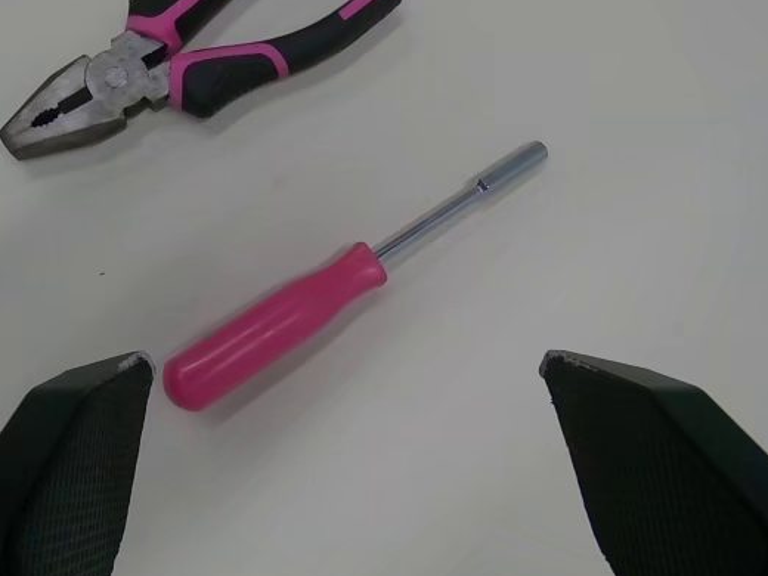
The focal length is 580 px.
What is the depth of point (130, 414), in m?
0.091
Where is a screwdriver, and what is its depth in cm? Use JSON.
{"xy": [271, 328], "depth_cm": 19.4}
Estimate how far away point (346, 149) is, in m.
0.219
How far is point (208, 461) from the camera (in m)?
0.206
